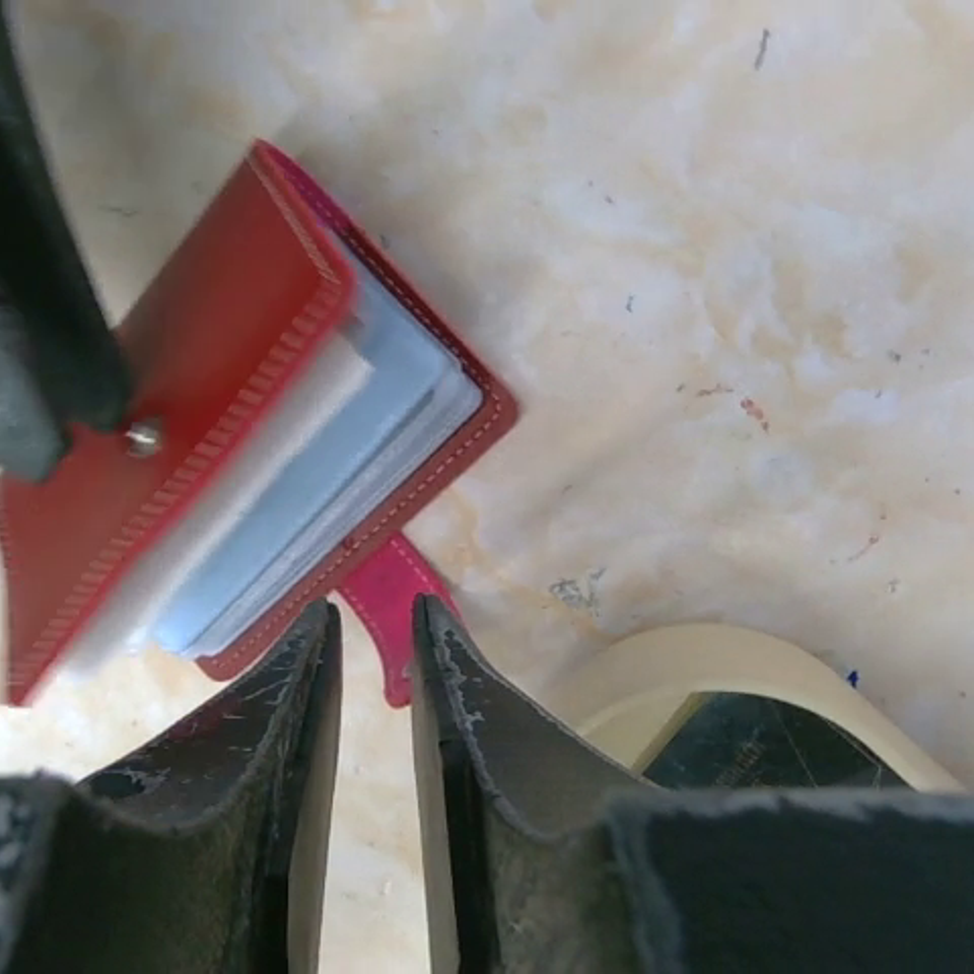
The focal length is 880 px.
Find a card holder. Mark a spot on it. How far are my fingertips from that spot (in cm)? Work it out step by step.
Where the fingertips would meet: pixel (375, 614), depth ≈ 14.9 cm
Card holder: pixel (238, 313), depth ≈ 15.1 cm
Ahead = object depth − fingertip depth = 15.1 − 14.9 = 0.2 cm
Right of the fingertips ≈ -2.4 cm
Down from the fingertips ≈ -5.1 cm
Total distance = √(ahead² + right² + down²) = √(0.2² + (-2.4)² + (-5.1)²) = 5.6 cm
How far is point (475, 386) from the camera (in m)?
0.19
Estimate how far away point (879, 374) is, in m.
0.18
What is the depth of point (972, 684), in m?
0.18
